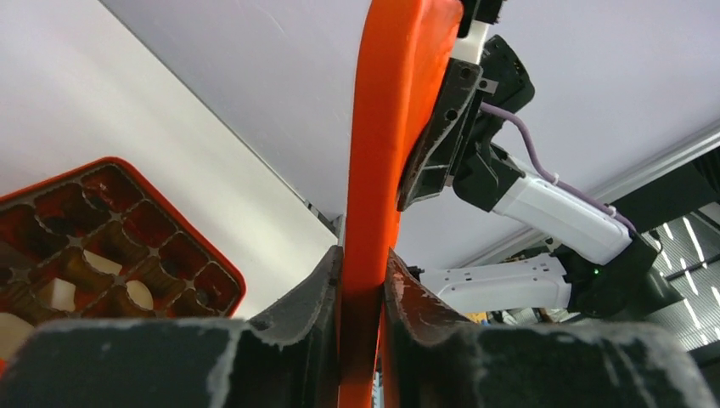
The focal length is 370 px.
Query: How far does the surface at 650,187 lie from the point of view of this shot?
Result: Roughly 77.2 centimetres from the viewpoint.
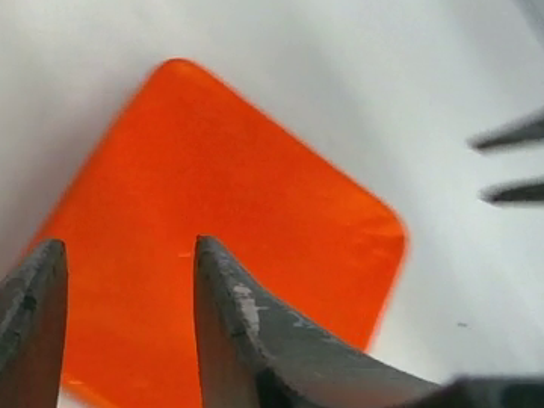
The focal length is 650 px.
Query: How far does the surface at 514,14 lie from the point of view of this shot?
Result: Roughly 61.0 centimetres from the viewpoint.
